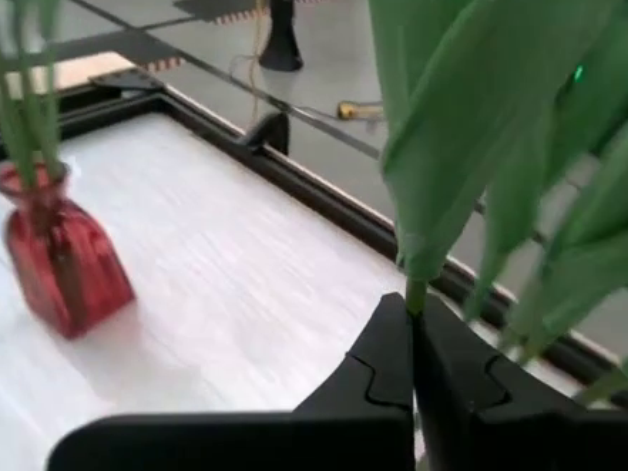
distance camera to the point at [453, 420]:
0.066 m
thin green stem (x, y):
[413, 296]
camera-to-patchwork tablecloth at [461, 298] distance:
Not visible
